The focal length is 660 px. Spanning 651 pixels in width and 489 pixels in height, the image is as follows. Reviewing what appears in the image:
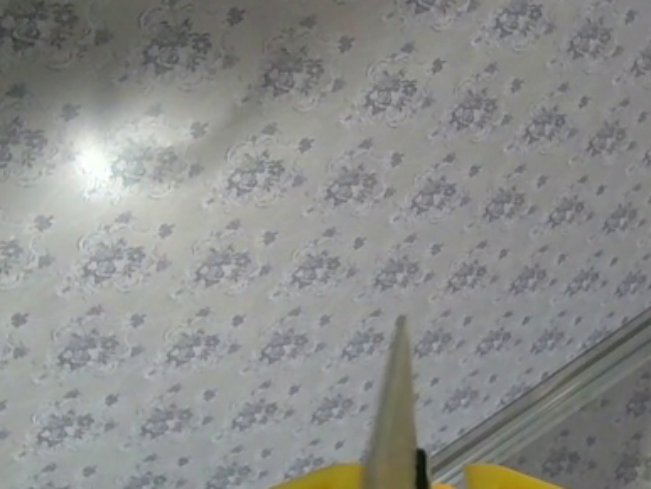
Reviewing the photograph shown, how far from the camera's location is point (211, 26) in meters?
0.47

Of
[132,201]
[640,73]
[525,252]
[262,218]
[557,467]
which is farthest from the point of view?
[557,467]

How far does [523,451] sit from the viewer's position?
2.640 feet

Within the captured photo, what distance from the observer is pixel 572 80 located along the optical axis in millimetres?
605

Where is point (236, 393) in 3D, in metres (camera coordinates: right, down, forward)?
(-0.085, 0.146, 0.656)

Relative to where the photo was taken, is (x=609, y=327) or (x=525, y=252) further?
(x=609, y=327)

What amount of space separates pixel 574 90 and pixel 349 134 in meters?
0.23

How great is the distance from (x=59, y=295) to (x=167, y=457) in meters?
0.22

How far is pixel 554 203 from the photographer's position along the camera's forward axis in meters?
0.68

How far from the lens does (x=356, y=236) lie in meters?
0.61

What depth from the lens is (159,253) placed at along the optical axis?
1.798 feet

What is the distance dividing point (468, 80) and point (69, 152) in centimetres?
32.2

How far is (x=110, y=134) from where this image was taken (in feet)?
1.59

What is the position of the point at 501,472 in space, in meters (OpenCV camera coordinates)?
(0.023, 0.029, 0.083)

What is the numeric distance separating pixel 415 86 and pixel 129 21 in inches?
8.99

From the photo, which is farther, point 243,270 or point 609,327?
point 609,327

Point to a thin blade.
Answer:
[398,469]

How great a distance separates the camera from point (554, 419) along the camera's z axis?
0.81 meters
